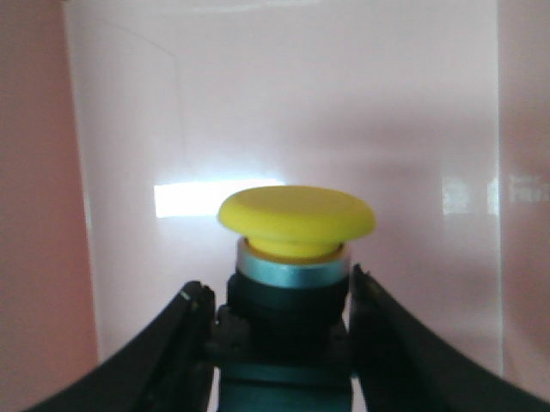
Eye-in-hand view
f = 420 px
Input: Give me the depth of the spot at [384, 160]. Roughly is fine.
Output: That's 22 cm.
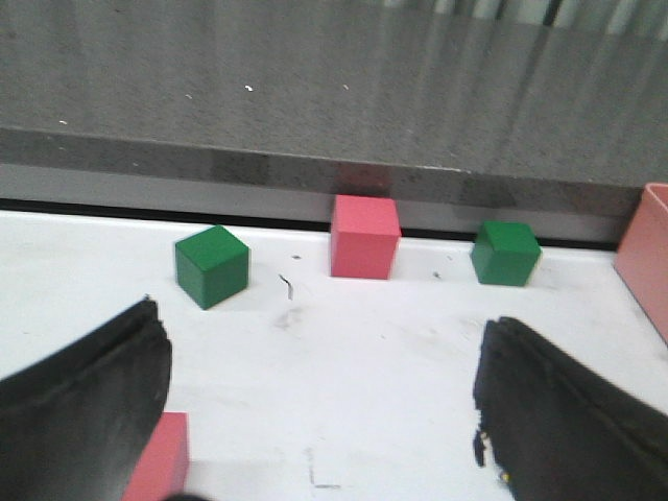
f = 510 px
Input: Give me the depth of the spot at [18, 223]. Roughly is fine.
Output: That's 51 cm.
